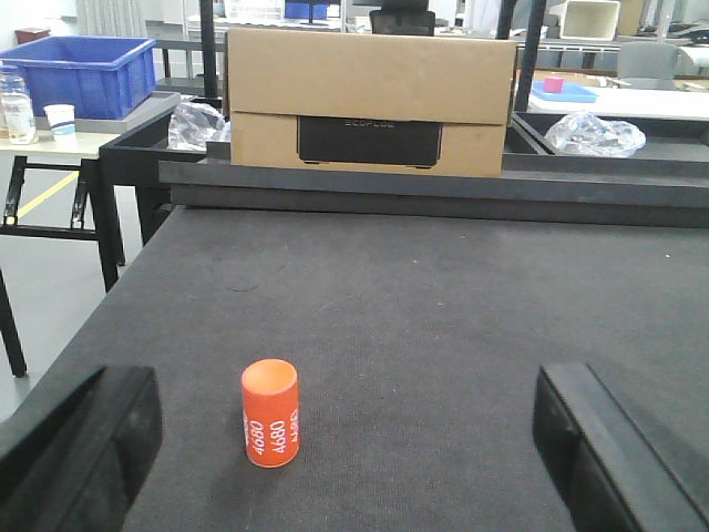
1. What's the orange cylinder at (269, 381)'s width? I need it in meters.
0.04
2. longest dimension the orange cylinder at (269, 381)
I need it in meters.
0.09
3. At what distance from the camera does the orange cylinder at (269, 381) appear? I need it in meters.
0.44
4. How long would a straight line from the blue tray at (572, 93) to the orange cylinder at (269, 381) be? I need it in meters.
2.21
